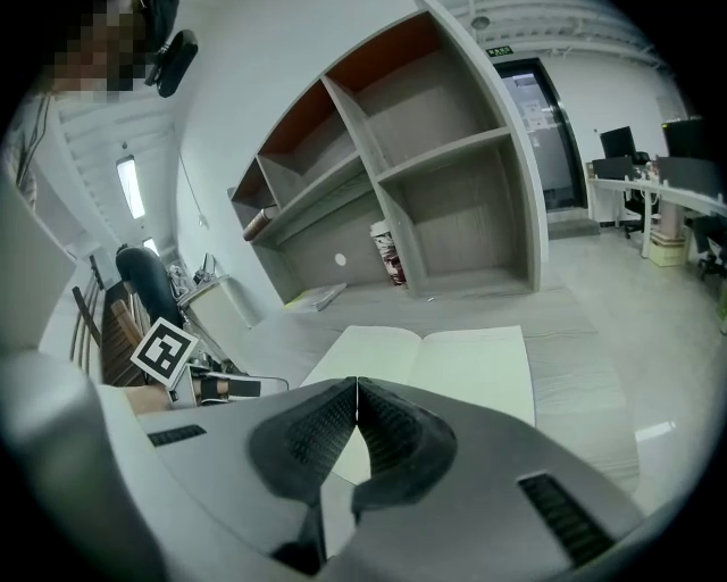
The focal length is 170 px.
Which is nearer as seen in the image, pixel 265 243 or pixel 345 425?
pixel 345 425

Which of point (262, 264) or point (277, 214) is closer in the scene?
point (277, 214)

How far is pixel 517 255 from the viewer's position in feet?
1.024

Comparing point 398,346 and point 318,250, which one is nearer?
point 398,346

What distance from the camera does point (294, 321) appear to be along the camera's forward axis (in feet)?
1.845

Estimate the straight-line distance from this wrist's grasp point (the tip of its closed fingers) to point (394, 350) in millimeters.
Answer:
155

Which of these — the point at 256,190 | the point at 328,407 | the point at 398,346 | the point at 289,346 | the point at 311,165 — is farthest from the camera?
the point at 256,190

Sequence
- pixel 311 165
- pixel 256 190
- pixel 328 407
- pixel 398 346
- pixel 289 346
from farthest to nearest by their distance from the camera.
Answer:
pixel 256 190
pixel 311 165
pixel 289 346
pixel 398 346
pixel 328 407

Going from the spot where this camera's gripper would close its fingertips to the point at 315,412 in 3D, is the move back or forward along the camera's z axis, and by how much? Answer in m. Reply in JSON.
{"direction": "back", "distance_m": 0.040}

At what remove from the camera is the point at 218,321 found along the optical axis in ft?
3.655

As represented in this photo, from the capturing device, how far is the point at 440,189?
348 millimetres

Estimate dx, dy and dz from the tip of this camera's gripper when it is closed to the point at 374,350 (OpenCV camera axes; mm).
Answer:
(28, 35, 149)

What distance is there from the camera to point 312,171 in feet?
1.555

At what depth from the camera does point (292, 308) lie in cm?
65.0

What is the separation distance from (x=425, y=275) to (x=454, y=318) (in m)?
0.198

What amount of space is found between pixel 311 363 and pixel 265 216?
0.470 metres

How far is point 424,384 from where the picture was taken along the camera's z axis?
191 millimetres

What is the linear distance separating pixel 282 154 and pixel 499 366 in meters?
0.738

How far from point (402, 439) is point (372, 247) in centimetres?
51.1

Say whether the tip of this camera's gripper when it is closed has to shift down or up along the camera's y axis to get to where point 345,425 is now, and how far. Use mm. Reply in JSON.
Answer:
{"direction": "down", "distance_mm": 29}

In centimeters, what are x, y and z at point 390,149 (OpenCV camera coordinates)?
(7.1, -34.8, 33.9)

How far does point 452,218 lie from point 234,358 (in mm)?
1638

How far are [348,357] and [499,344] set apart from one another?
22.0 cm

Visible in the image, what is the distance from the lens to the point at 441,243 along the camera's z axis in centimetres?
41.3

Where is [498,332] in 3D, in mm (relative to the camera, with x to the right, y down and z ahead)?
(199, 56, 207)

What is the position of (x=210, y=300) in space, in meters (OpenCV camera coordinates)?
(-1.153, 0.054, 1.071)

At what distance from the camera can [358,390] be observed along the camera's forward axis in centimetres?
10.0
